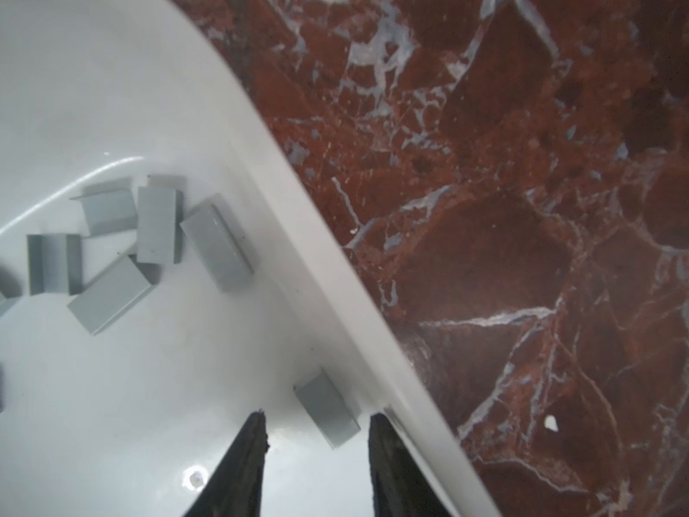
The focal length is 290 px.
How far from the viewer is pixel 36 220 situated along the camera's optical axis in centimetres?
8.8

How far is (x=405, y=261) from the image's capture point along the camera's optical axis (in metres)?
0.117

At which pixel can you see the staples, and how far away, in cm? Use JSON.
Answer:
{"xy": [161, 225], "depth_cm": 9.2}

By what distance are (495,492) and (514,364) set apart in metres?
0.052

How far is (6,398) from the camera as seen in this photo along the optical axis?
9.0 centimetres

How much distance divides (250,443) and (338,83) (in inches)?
4.45

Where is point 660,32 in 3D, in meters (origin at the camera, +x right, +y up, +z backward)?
(0.125, 0.085, -0.132)

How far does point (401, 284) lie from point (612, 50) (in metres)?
0.121

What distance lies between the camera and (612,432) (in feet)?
0.462

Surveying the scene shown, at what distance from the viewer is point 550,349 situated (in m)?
0.132

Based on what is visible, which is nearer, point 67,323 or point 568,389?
point 67,323

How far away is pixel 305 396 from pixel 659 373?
0.155m

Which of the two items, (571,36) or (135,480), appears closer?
(135,480)

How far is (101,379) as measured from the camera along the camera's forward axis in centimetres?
9.6

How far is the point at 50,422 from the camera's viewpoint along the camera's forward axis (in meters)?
0.094

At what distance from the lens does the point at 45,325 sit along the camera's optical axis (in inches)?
3.57

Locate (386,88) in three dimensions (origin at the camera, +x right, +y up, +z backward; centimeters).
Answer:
(1.5, 5.9, -11.1)
